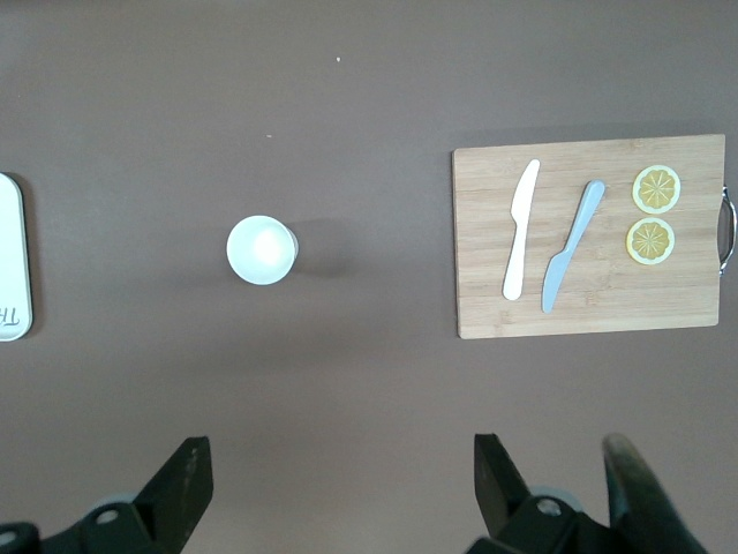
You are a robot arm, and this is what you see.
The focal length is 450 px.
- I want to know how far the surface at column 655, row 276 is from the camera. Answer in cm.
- Roughly 55.7 cm from the viewpoint.
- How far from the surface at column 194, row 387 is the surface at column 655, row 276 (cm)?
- 61.4 cm or so.
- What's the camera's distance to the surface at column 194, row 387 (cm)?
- Its depth is about 59.6 cm.
